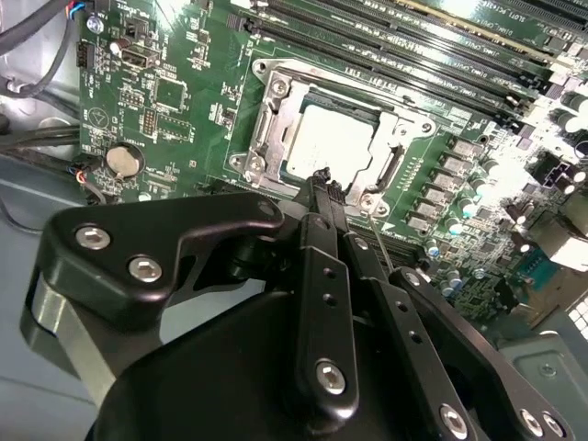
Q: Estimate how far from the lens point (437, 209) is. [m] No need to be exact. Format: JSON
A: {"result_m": 0.22}
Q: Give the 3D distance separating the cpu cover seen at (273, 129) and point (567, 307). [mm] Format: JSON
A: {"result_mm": 199}
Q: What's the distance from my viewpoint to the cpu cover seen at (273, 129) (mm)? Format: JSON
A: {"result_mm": 199}
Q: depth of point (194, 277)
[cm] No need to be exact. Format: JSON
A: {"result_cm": 10}
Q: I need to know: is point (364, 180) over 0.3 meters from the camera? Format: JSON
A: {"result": false}
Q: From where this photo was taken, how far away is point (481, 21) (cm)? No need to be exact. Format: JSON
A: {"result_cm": 17}
